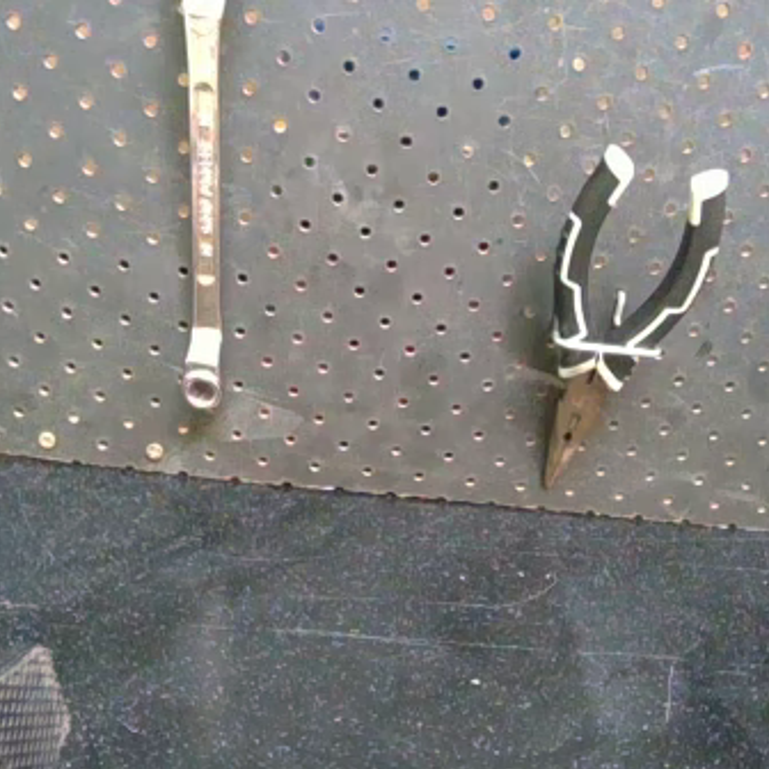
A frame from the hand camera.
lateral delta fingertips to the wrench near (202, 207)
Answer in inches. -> Left: 4 inches.
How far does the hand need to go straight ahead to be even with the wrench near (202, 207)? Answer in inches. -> About 9 inches.
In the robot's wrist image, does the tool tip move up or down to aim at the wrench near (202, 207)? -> Up.
